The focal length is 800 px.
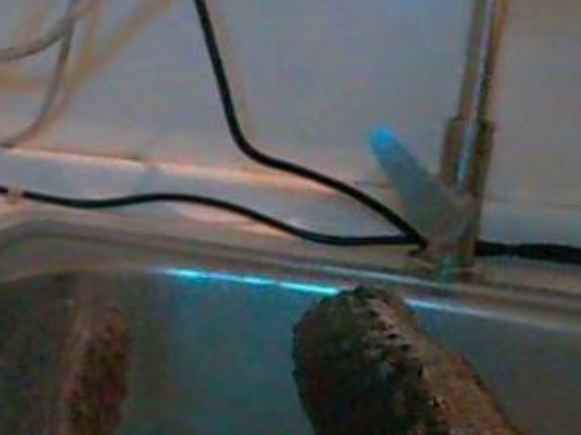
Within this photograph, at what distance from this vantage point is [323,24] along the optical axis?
0.497 m

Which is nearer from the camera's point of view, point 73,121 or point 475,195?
point 475,195

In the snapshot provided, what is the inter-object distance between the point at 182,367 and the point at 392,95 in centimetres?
20.7

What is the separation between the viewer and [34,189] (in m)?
0.558

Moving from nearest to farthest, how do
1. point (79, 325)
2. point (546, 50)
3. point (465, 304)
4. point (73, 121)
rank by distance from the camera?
point (79, 325) < point (465, 304) < point (546, 50) < point (73, 121)

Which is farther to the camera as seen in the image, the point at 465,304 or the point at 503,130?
the point at 503,130

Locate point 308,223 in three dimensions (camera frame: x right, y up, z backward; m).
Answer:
(0.010, -0.004, -0.522)

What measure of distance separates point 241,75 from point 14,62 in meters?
0.166

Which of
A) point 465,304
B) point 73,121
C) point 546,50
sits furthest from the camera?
point 73,121

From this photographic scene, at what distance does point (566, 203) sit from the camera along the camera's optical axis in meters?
0.517

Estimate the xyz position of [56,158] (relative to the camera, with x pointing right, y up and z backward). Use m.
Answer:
(-0.169, 0.043, -0.555)

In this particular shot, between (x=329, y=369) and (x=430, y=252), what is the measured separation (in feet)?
1.276

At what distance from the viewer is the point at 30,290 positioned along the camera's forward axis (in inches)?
16.67

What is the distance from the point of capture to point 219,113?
530 millimetres

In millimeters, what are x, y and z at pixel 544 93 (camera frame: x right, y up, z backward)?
(147, 73, -500)

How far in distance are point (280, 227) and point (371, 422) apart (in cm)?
44.1

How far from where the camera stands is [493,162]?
0.518 m

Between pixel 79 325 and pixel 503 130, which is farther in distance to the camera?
pixel 503 130

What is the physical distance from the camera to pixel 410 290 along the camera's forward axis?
0.449 metres

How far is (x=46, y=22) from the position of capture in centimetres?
53.0

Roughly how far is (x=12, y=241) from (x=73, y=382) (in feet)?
1.383

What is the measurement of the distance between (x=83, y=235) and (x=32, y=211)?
0.073 meters

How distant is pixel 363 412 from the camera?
8.5cm
